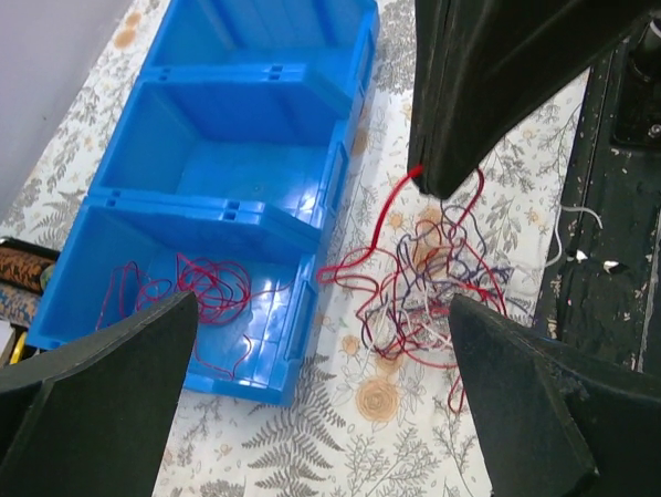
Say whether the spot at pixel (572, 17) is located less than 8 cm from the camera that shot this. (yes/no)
No
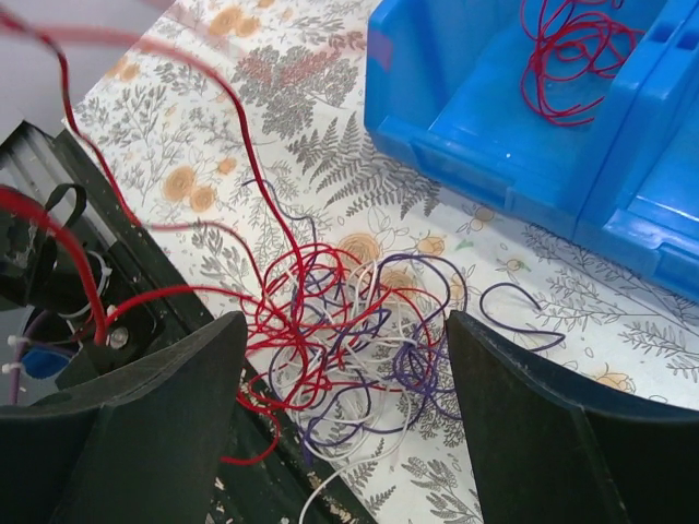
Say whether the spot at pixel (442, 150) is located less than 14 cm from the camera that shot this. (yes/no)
No
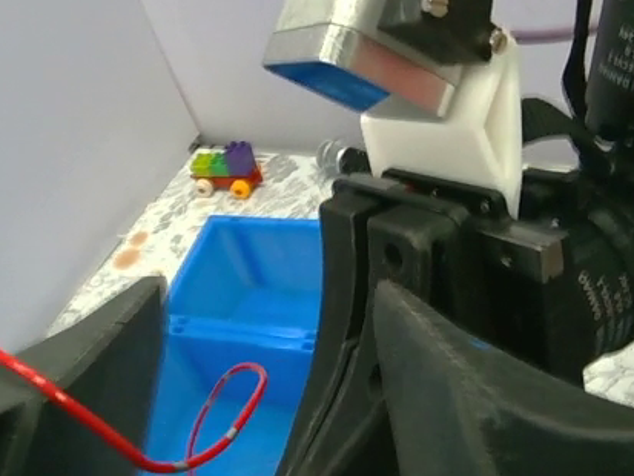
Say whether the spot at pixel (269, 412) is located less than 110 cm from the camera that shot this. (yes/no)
Yes
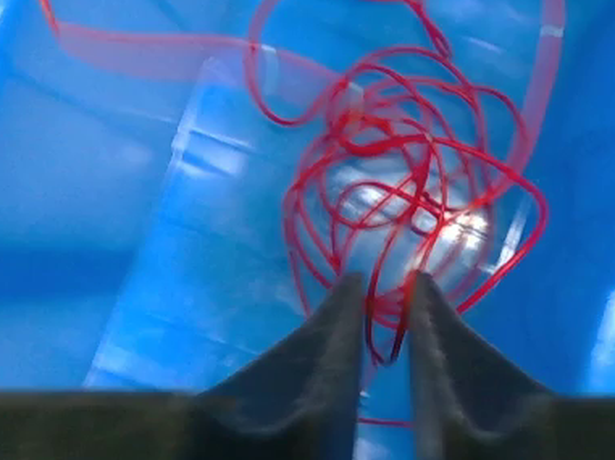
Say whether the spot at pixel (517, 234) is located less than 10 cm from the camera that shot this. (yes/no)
No
